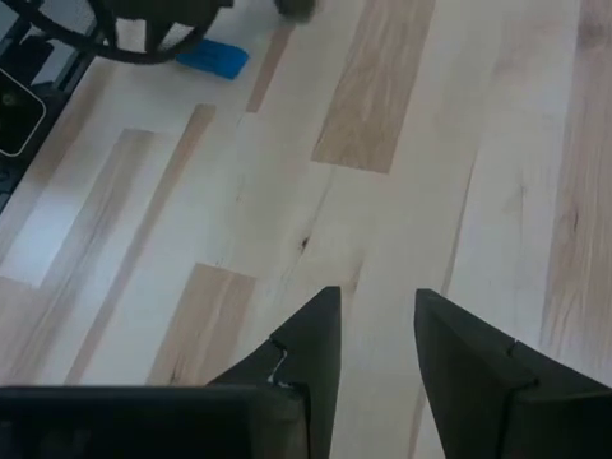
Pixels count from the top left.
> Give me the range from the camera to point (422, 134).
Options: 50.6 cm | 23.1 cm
23.1 cm
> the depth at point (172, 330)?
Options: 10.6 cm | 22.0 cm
22.0 cm
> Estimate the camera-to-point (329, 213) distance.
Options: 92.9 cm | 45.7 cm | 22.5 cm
22.5 cm
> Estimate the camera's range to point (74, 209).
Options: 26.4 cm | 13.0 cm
26.4 cm
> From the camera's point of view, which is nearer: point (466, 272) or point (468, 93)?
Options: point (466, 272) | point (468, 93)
point (466, 272)
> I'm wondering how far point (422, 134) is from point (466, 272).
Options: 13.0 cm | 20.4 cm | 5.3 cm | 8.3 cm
8.3 cm
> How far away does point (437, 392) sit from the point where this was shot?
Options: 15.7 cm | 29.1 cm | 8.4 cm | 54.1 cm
8.4 cm
